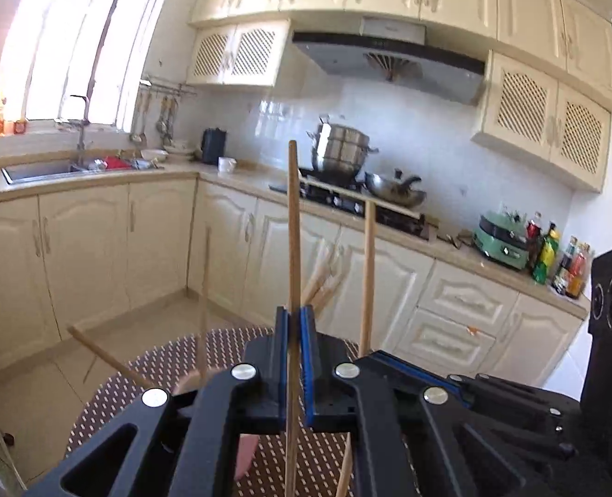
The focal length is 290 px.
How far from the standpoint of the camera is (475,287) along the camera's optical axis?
984mm

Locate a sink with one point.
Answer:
(42, 172)

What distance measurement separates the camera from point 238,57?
143.8 centimetres

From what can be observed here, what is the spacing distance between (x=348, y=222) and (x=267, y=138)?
3.408 ft

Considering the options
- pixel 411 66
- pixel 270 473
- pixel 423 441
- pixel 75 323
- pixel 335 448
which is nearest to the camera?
pixel 423 441

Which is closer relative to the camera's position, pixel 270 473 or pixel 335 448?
pixel 270 473

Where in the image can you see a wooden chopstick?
[294, 220]

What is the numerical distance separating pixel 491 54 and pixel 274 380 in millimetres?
1536

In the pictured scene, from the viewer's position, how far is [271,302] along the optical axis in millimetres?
1392

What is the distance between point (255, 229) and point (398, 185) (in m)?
0.685

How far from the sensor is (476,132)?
110.3cm

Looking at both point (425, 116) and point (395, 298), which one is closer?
point (395, 298)

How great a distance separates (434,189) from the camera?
4.795ft

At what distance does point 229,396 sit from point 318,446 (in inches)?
12.45

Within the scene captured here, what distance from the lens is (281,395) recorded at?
79 millimetres

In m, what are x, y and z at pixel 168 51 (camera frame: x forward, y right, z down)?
(1.390, -0.896, -1.305)

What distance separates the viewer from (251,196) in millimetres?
1301

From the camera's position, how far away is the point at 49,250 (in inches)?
29.32

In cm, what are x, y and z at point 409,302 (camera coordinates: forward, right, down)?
(111.3, 43.0, 22.4)
